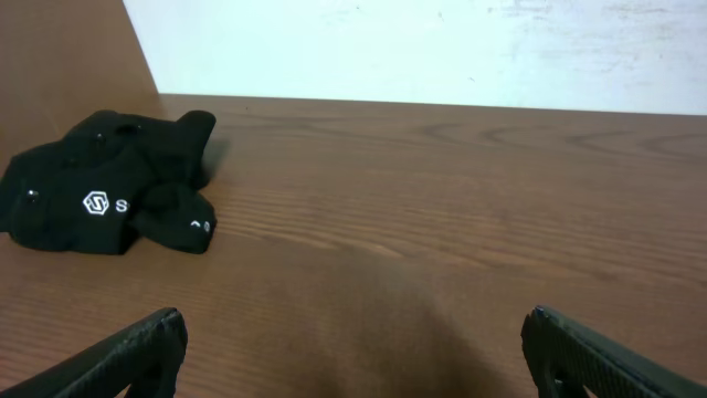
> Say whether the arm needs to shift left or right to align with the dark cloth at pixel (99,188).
With respect to the fingers, the dark cloth at pixel (99,188) is located on the left.
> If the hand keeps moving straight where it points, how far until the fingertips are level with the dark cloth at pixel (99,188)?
In the gripper's forward direction, the gap from the tips to the dark cloth at pixel (99,188) measures 0.241m.
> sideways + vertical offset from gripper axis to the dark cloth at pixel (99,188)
The in-plane displacement from the gripper axis to the dark cloth at pixel (99,188) amounts to 0.247m to the left and 0.069m down.
